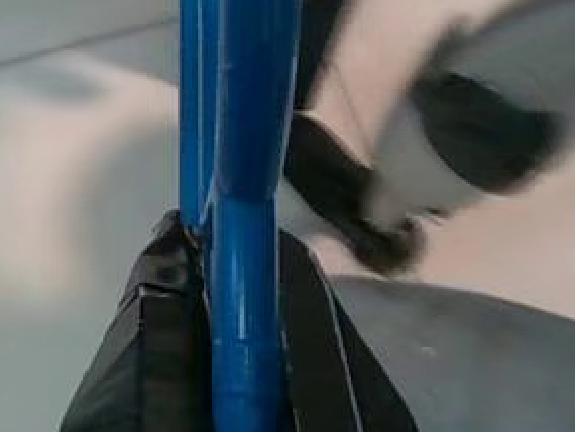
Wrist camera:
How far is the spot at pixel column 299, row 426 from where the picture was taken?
72 mm
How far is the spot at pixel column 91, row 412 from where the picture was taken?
75 mm
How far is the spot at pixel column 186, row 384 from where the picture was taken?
75 mm
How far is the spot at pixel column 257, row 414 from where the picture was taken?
73 mm
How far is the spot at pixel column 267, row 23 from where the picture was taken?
65 mm
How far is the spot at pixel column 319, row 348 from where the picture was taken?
81 mm
